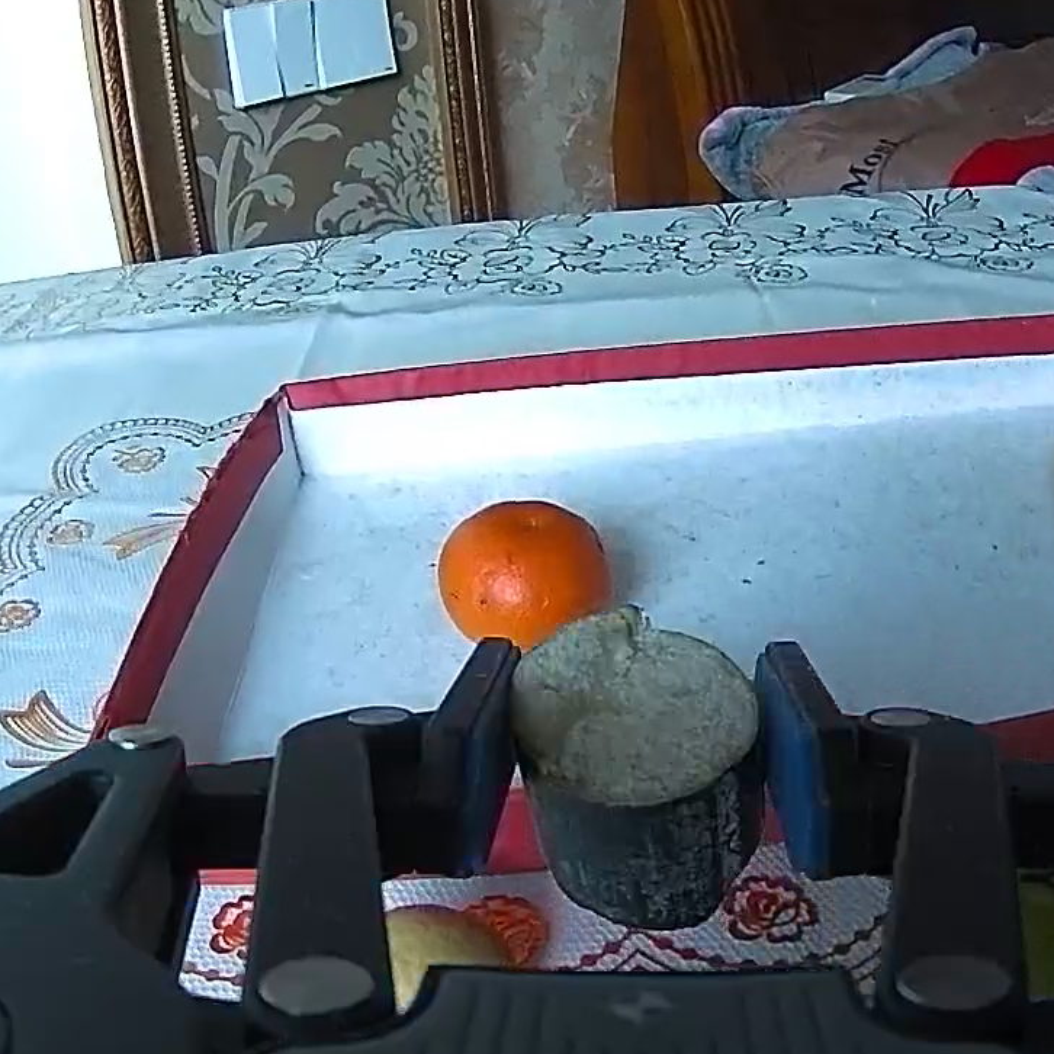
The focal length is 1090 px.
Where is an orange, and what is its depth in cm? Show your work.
Position in the image: (523, 568)
Opposite edges: (446, 608), (595, 533)
Size in pixels = √((595 − 446)² + (608 − 533)²) = 167 px
Real size ≈ 4.2 cm
Depth = focal length × real size / size in pixels = 1090 × 4.2 / 167 = 27.4 cm
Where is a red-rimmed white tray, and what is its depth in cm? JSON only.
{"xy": [854, 495], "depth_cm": 33.6}
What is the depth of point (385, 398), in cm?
35.9
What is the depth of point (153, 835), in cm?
7.8
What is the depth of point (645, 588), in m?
0.302
